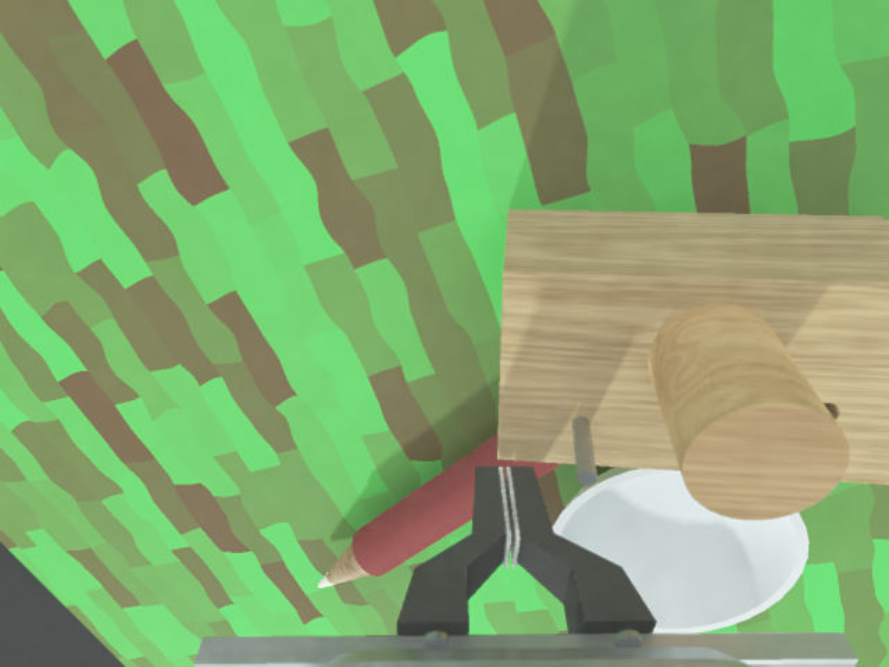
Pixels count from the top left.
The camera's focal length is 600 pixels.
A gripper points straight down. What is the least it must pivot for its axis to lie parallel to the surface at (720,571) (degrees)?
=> Approximately 40°.
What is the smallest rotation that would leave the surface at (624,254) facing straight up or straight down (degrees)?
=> Approximately 90°.
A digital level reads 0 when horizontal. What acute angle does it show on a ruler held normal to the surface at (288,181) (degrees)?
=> Approximately 90°.
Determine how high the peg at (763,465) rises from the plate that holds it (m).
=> Approximately 0.03 m.
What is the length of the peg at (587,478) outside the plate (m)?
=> Approximately 0.02 m.
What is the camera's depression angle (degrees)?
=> Approximately 59°.
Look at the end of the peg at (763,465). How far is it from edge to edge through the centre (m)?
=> Approximately 0.03 m.
